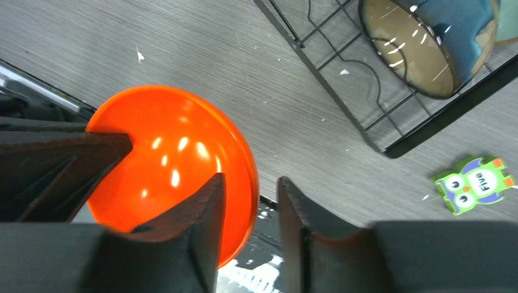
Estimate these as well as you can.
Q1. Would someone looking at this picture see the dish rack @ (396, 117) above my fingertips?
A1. yes

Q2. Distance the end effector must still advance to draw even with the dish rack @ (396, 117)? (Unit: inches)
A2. 6 inches

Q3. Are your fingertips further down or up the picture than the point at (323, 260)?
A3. up

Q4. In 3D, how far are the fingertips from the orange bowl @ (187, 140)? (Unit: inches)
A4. 2 inches

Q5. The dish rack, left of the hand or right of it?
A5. right

